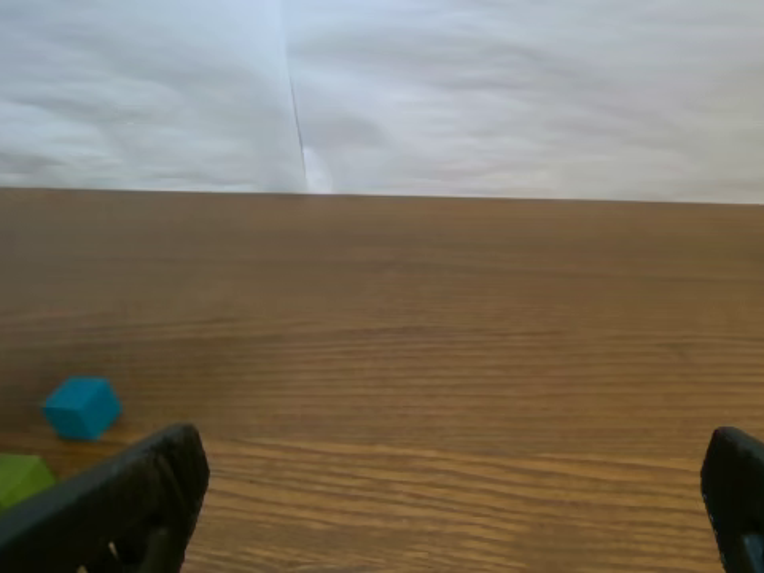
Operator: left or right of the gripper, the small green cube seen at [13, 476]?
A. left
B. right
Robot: A
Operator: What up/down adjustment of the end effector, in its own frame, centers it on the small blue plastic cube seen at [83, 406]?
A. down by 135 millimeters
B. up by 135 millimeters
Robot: A
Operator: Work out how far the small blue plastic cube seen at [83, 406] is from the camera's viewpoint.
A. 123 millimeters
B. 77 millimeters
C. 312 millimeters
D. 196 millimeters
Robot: C
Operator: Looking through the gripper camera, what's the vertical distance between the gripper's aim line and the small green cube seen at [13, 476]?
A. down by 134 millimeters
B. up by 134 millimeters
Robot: A
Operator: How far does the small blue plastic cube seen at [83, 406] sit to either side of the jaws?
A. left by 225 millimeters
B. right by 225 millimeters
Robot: A
